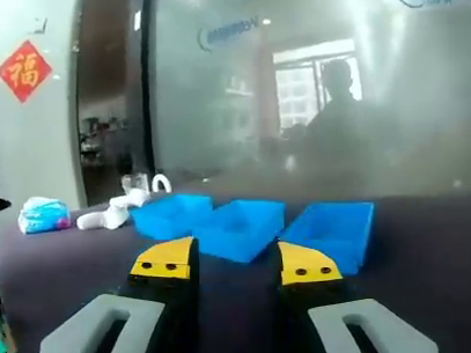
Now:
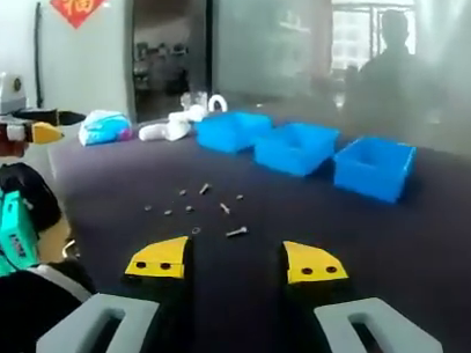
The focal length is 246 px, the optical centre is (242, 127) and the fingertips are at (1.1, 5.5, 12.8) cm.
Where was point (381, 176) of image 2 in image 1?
[339, 247]
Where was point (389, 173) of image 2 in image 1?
[347, 241]
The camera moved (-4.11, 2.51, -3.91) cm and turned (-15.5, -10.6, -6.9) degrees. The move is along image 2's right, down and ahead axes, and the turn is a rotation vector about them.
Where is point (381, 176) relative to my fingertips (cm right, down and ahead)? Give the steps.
Same point in image 1: (339, 247)
Lens distortion: too large to triangulate
Depth ≈ 31.3 cm
Right of the camera ≈ 20.2 cm
Down from the camera ≈ 7.2 cm
Offset = (right, down, depth) - fingertips = (20.2, 7.2, 31.3) - (1.1, 5.5, 12.8) = (19.1, 1.7, 18.5) cm
Between the fingers? no
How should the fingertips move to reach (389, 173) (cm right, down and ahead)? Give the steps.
Same point in image 1: (347, 241)
Lens distortion: too large to triangulate
Depth ≈ 30.4 cm
Right of the camera ≈ 21.1 cm
Down from the camera ≈ 6.6 cm
Offset = (right, down, depth) - fingertips = (21.1, 6.6, 30.4) - (1.1, 5.5, 12.8) = (20.0, 1.1, 17.6) cm
Between the fingers? no
